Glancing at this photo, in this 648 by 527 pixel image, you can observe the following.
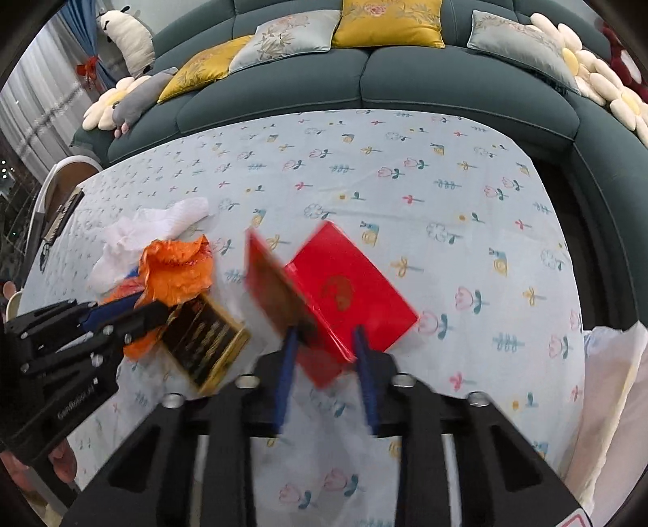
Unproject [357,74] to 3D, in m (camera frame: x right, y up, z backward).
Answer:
(0.089, 0.552, -0.536)

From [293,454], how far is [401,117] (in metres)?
0.343

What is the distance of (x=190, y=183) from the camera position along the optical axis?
269 mm

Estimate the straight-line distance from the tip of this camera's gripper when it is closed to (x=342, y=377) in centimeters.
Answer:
2.5

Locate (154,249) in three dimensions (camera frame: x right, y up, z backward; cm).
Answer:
(-11.6, 1.6, -14.1)

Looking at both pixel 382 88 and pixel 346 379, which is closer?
pixel 346 379

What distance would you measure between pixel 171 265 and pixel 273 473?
15.2cm

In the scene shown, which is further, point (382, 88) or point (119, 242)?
point (382, 88)

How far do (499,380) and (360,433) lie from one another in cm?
8.7

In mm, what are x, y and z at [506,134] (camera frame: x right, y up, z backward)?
(526, 400, -505)

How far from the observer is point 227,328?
0.150 metres

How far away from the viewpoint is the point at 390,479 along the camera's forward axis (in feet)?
0.325

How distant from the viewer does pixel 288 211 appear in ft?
0.674

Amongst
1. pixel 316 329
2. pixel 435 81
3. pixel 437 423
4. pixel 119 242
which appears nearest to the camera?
pixel 437 423

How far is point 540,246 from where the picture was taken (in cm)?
14.3

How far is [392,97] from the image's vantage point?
529mm

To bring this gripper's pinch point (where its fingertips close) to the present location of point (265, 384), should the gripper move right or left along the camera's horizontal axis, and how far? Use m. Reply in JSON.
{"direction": "left", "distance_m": 0.022}

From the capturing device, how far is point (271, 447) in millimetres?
119

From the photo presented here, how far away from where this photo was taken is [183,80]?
2.337 feet

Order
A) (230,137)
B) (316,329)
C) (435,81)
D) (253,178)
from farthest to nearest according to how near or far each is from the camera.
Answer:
(435,81) → (230,137) → (253,178) → (316,329)

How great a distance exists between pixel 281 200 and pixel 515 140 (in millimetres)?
753

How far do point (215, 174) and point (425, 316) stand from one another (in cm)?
27.0

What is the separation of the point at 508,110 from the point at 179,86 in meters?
1.222

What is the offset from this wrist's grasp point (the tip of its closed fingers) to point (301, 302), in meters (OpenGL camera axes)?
(-0.012, 0.023, 0.019)

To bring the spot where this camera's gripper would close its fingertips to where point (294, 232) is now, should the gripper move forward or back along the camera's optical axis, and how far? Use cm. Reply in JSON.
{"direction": "forward", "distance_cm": 6.3}

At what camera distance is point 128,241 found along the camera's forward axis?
0.579 feet

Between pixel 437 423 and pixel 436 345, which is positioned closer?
pixel 437 423
